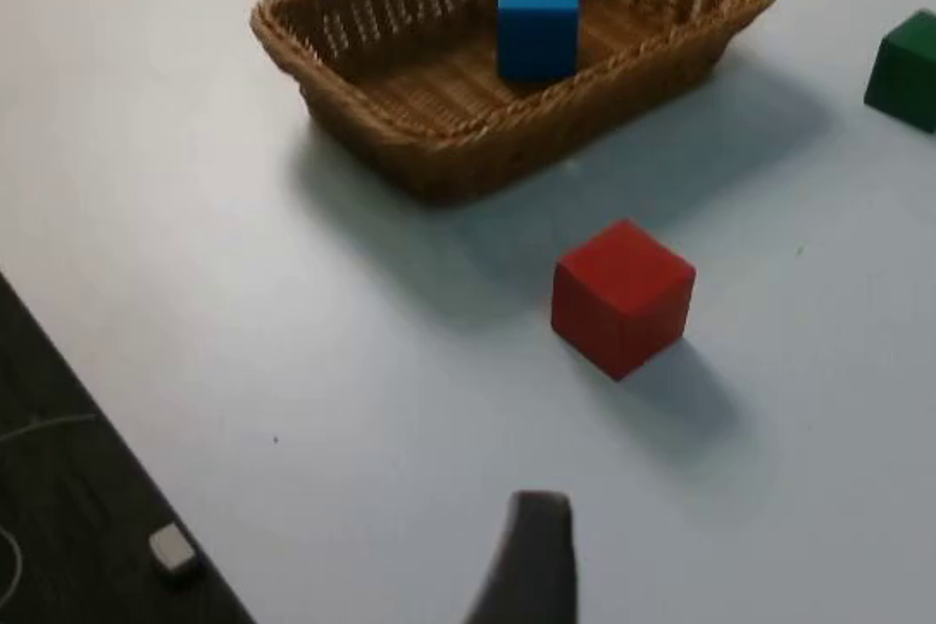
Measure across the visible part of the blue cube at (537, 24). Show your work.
Real size ≈ 5.0 cm
Edges: (497, 24), (578, 24)
Size in the image = 578 − 497 = 81 px
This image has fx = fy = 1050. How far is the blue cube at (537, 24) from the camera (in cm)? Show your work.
Distance from the camera = focal length × real size ÷ size in the image = 1050 × 5.0 ÷ 81 = 64.8 cm
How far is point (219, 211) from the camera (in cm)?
60.5
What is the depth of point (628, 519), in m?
0.46
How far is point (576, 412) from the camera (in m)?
0.51
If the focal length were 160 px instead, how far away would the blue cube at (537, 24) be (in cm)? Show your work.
Distance from the camera = focal length × real size ÷ size in the image = 160 × 5.0 ÷ 81 = 9.9 cm
